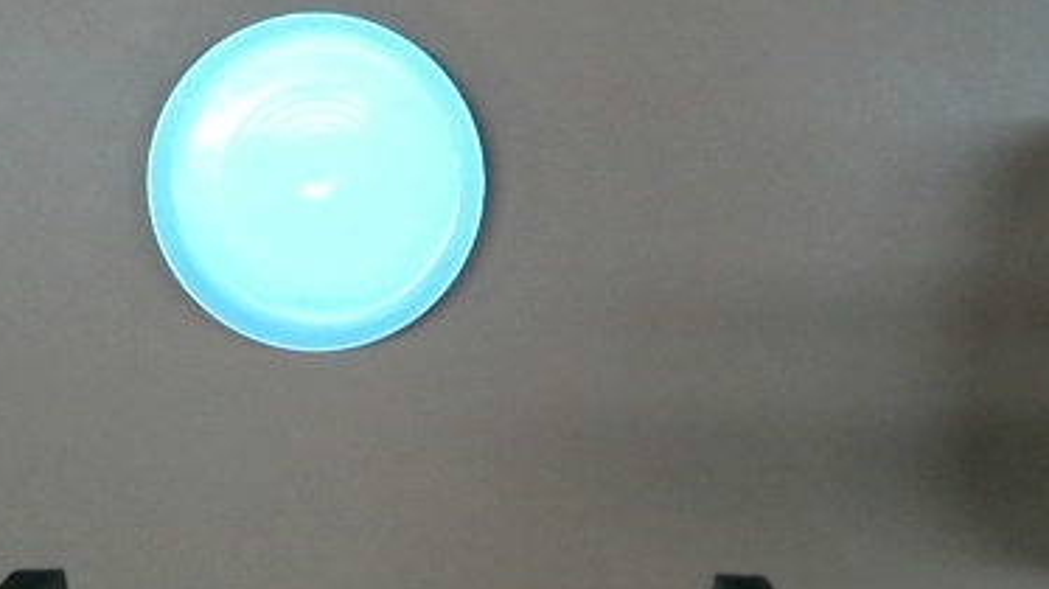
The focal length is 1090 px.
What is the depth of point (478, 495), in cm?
62.1
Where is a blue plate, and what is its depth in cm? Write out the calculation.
Pixel: (315, 183)
Edge pixels: (147, 182), (483, 182)
Apparent span = 483 - 147 = 336 px
Physical span: about 18.8 cm
Distance from the camera = focal length * physical span / apparent span = 1090 * 18.8 / 336 = 61.0 cm
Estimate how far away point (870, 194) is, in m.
0.61
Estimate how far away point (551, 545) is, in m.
0.62
